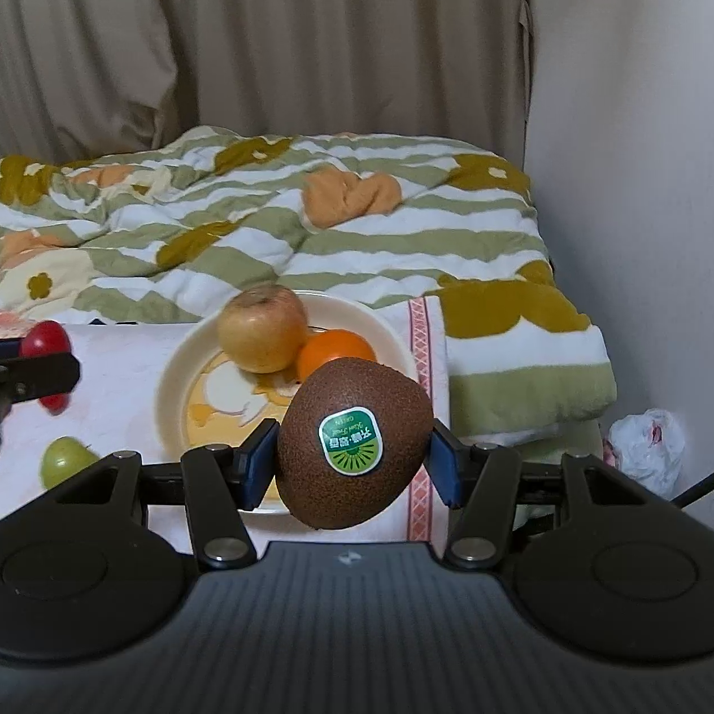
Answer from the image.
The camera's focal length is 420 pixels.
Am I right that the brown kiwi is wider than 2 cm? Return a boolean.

true

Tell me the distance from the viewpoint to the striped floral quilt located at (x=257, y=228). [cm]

77.1 cm

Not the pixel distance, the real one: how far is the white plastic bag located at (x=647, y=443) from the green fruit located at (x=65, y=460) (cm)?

73.7 cm

